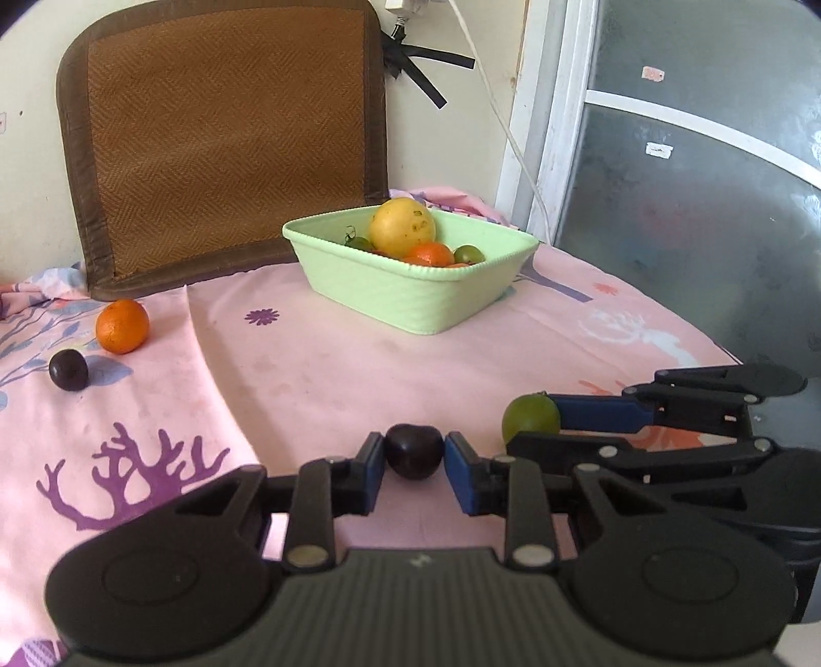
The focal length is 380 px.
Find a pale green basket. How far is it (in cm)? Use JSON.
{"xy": [417, 299], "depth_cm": 23.8}
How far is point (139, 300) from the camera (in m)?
0.273
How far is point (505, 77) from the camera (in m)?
0.514
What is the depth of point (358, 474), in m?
0.110
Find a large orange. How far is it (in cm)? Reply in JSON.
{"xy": [121, 330], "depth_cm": 19.4}
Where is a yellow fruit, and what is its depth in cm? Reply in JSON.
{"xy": [403, 223], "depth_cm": 33.9}
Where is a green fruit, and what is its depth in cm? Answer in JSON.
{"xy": [531, 411], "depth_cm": 17.1}
